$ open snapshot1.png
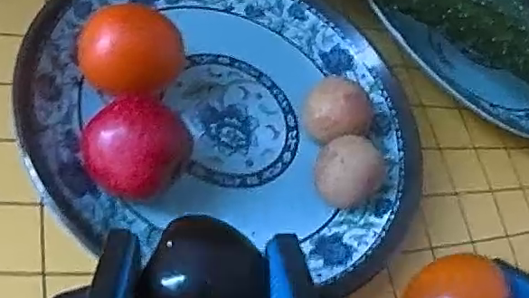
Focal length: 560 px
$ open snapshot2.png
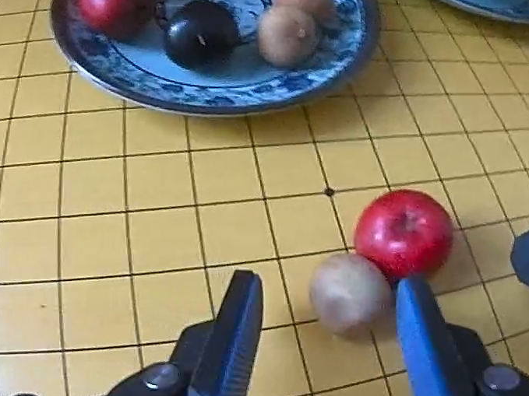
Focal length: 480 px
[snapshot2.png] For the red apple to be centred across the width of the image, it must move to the left.
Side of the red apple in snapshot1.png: left.
